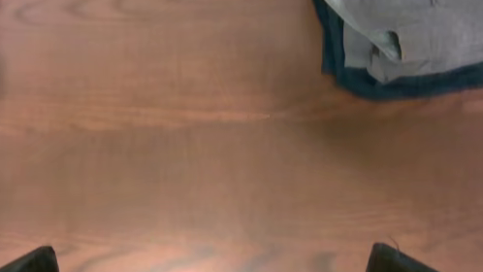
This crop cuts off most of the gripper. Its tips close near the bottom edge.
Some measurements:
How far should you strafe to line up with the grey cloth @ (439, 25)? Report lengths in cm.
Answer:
Right by 26.4 centimetres.
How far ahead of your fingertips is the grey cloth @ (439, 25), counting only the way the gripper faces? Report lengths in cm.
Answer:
31.9 centimetres.
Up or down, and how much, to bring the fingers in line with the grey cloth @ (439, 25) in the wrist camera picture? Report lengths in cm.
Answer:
Up by 5.7 centimetres.
